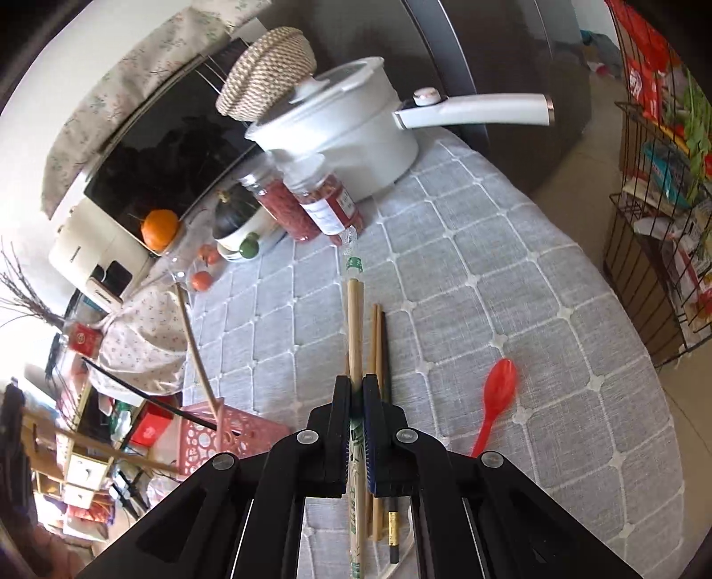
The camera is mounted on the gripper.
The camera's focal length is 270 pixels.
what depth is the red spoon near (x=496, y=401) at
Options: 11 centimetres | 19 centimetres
19 centimetres
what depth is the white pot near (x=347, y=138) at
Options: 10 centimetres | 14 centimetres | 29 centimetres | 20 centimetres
29 centimetres
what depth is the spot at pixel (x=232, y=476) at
5 centimetres.
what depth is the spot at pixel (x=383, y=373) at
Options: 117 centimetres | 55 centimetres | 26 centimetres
26 centimetres
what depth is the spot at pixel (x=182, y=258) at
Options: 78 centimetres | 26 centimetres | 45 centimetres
45 centimetres
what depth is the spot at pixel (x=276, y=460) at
6 centimetres.
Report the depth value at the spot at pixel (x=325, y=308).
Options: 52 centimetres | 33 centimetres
33 centimetres
